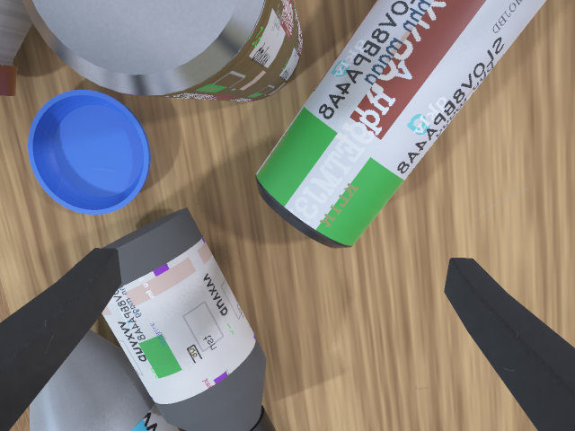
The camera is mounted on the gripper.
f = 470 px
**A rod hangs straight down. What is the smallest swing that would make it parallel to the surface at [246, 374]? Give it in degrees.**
33 deg.

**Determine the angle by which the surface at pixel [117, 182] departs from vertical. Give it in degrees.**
90 deg.

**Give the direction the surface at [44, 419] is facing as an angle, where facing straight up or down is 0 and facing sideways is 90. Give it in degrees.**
28 deg.

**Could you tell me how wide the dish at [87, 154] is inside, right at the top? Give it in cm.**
5 centimeters.

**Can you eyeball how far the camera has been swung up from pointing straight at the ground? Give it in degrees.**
14 deg.

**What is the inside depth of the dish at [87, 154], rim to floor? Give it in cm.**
1 centimeter.

